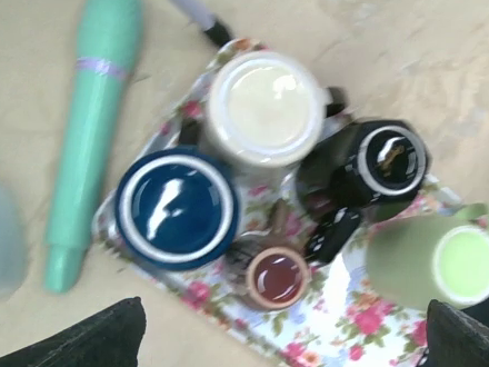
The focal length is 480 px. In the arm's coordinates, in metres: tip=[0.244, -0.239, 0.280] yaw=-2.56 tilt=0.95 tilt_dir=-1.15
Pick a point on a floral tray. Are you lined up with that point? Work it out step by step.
Floral tray: at (347, 339)
Spot straight below the gripper: (230, 287)
Offset right in the image ≈ 0.107 m
Offset up in the image ≈ -0.046 m
Image right, in the arm's axes = (cos(yaw), sin(yaw)) = (cos(-2.56), sin(-2.56)) = (-0.836, -0.549)
Image up, in the arm's axes = (-sin(yaw), cos(yaw)) = (0.549, -0.836)
Move = offset right × image right + offset up × image up = 0.107 × (-0.836, -0.549) + (-0.046) × (0.549, -0.836) = (-0.115, -0.020) m
Goal = tip + move = (0.244, -0.239) + (-0.115, -0.020) = (0.129, -0.259) m
Distance to move = √((-0.115)² + (-0.020)²) = 0.117 m
Lined up (within 0.02 m)? 0.117 ≥ 0.02, so no
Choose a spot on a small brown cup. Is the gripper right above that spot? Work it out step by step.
Small brown cup: at (266, 265)
Spot straight below the gripper: (230, 287)
Offset right in the image ≈ 0.020 m
Offset up in the image ≈ 0.016 m
Image right, in the arm's axes = (cos(yaw), sin(yaw)) = (cos(-2.56), sin(-2.56)) = (-0.836, -0.549)
Image up, in the arm's axes = (-sin(yaw), cos(yaw)) = (0.549, -0.836)
Move = offset right × image right + offset up × image up = 0.020 × (-0.836, -0.549) + 0.016 × (0.549, -0.836) = (-0.008, -0.024) m
Goal = tip + move = (0.244, -0.239) + (-0.008, -0.024) = (0.236, -0.263) m
Distance to move = √((-0.008)² + (-0.024)²) = 0.025 m
Lined up (within 0.02 m)? 0.025 ≥ 0.02, so no
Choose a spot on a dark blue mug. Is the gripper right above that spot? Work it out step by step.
Dark blue mug: at (177, 208)
Spot straight below the gripper: (230, 287)
Offset right in the image ≈ -0.039 m
Offset up in the image ≈ 0.052 m
Image right, in the arm's axes = (cos(yaw), sin(yaw)) = (cos(-2.56), sin(-2.56)) = (-0.836, -0.549)
Image up, in the arm's axes = (-sin(yaw), cos(yaw)) = (0.549, -0.836)
Move = offset right × image right + offset up × image up = -0.039 × (-0.836, -0.549) + 0.052 × (0.549, -0.836) = (0.061, -0.022) m
Goal = tip + move = (0.244, -0.239) + (0.061, -0.022) = (0.305, -0.261) m
Distance to move = √(0.061² + (-0.022)²) = 0.065 m
Lined up (within 0.02 m)? 0.065 ≥ 0.02, so no
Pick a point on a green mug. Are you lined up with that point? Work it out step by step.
Green mug: at (432, 253)
Spot straight below the gripper: (230, 287)
Offset right in the image ≈ 0.137 m
Offset up in the image ≈ 0.026 m
Image right, in the arm's axes = (cos(yaw), sin(yaw)) = (cos(-2.56), sin(-2.56)) = (-0.836, -0.549)
Image up, in the arm's axes = (-sin(yaw), cos(yaw)) = (0.549, -0.836)
Move = offset right × image right + offset up × image up = 0.137 × (-0.836, -0.549) + 0.026 × (0.549, -0.836) = (-0.100, -0.097) m
Goal = tip + move = (0.244, -0.239) + (-0.100, -0.097) = (0.144, -0.336) m
Distance to move = √((-0.100)² + (-0.097)²) = 0.139 m
Lined up (within 0.02 m)? 0.139 ≥ 0.02, so no
